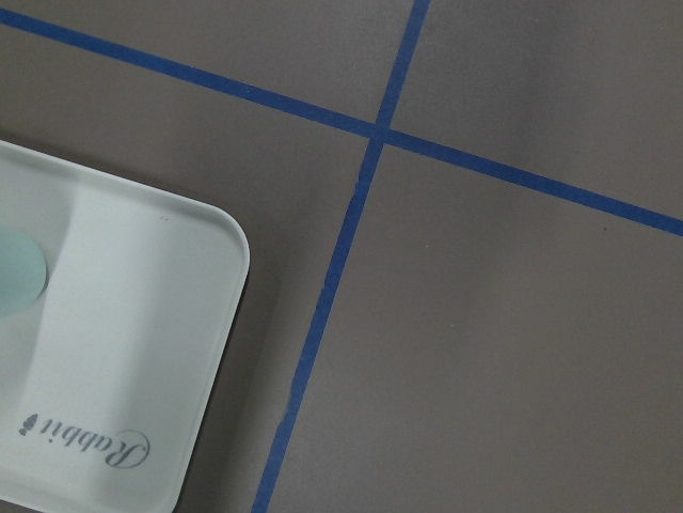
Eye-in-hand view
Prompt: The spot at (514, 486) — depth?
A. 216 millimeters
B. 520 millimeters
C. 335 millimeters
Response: C

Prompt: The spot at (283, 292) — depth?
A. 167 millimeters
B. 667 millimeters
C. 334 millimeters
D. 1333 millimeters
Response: C

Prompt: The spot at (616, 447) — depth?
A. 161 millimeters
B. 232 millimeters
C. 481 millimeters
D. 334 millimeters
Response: D

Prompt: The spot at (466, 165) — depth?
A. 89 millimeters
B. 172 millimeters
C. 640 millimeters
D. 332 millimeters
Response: D

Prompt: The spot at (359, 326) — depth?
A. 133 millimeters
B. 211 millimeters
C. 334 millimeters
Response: C

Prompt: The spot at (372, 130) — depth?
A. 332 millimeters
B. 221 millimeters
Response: A

